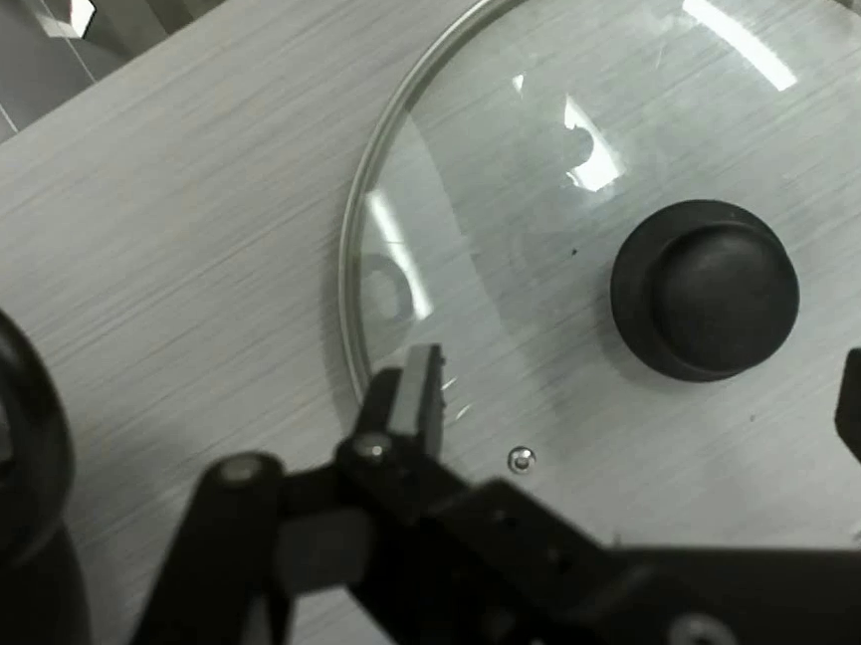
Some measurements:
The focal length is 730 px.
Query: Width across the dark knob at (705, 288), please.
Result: 61 millimetres
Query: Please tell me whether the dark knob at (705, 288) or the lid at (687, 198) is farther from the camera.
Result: The lid
